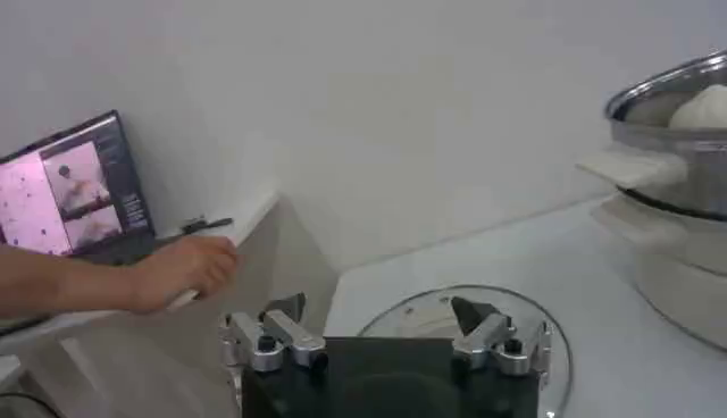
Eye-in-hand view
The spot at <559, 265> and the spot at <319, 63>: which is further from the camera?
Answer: spot at <319, 63>
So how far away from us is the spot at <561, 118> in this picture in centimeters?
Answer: 63.2
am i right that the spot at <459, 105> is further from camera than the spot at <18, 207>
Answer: no
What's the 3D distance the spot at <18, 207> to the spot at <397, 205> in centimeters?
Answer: 78.2
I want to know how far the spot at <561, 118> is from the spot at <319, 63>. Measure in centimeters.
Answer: 42.4
